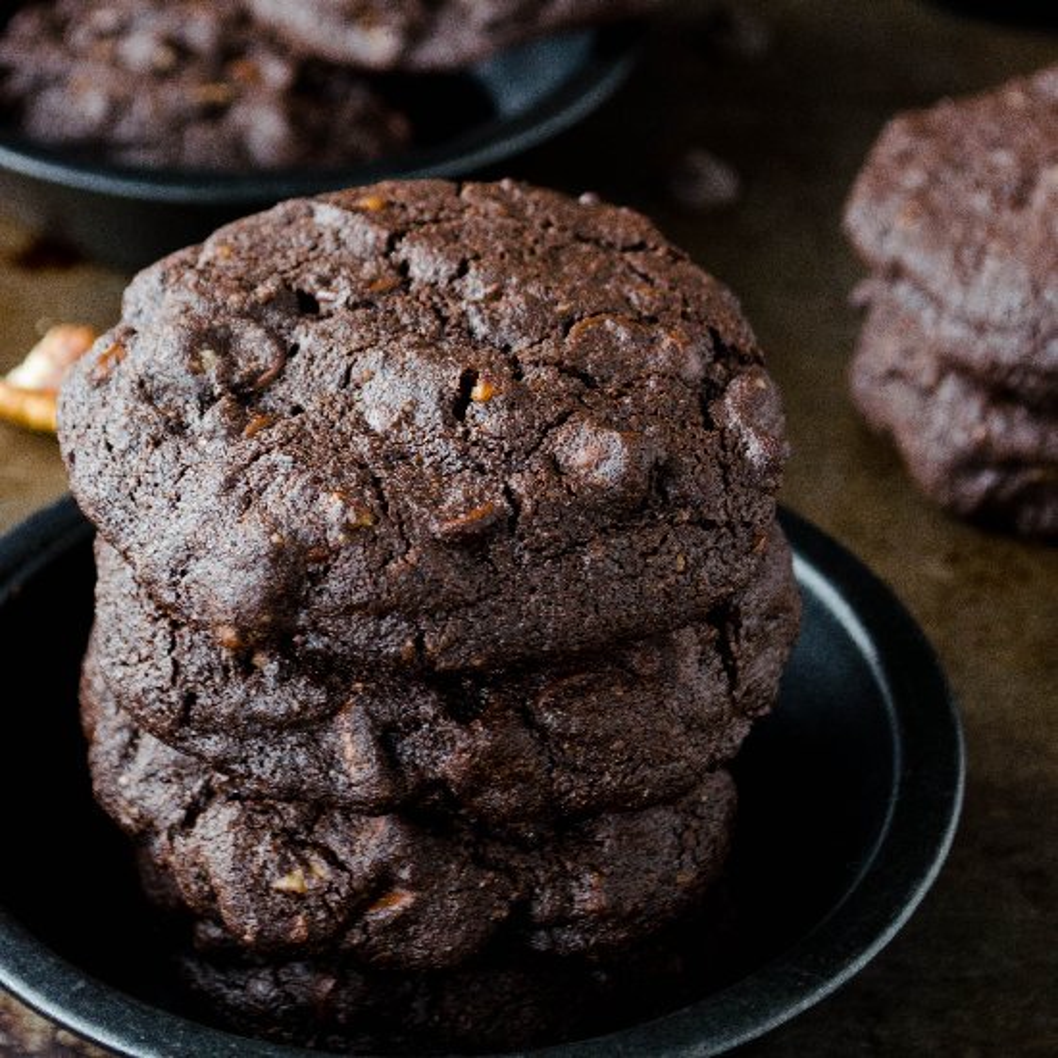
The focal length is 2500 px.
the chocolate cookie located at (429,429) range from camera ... 29.6 centimeters.
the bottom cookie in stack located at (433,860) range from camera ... 31.2 centimeters.
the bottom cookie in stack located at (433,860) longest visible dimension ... 7.6 centimeters.
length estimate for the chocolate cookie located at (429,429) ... 8.6 centimeters.
